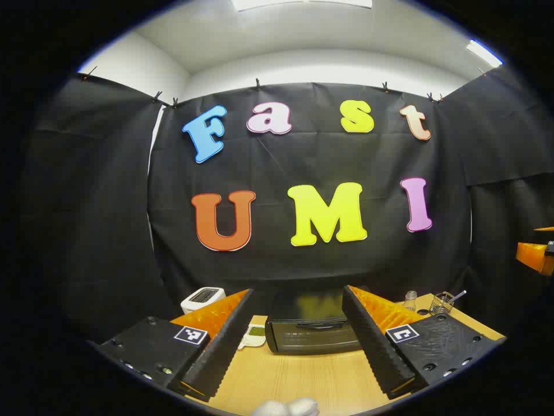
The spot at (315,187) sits 76 cm from the camera.
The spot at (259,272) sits 72 cm from the camera.
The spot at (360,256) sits 69 cm from the camera.
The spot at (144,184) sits 69 cm from the camera.
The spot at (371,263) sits 68 cm from the camera.
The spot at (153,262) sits 67 cm from the camera.
